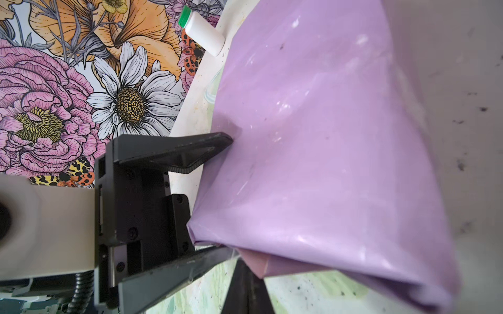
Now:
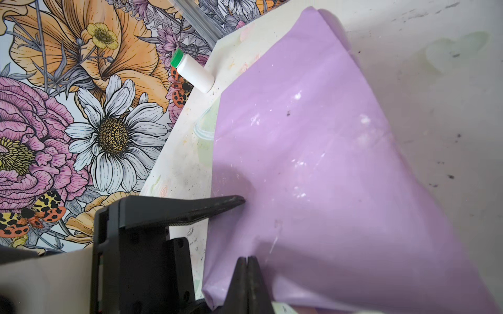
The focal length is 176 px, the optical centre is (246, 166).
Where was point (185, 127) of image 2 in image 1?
[196, 94]
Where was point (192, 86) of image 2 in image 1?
[203, 51]
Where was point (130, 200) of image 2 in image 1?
[122, 138]
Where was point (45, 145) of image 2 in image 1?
[72, 115]
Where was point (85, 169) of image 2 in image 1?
[108, 138]
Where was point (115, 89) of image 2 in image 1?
[129, 57]
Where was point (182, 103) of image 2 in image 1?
[194, 71]
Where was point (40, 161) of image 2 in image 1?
[69, 129]
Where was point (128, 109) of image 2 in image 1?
[142, 78]
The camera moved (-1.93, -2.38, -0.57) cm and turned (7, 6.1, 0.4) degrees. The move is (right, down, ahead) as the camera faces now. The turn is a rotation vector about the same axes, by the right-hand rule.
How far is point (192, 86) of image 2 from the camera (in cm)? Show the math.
Same point in image 1: (203, 51)
Lens distortion: small, but non-square pixels can throw off triangulation
Estimated depth: about 64.9 cm
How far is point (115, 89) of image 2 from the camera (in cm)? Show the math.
Same point in image 1: (129, 57)
Lens distortion: small, but non-square pixels can throw off triangulation
Estimated depth: about 52.6 cm
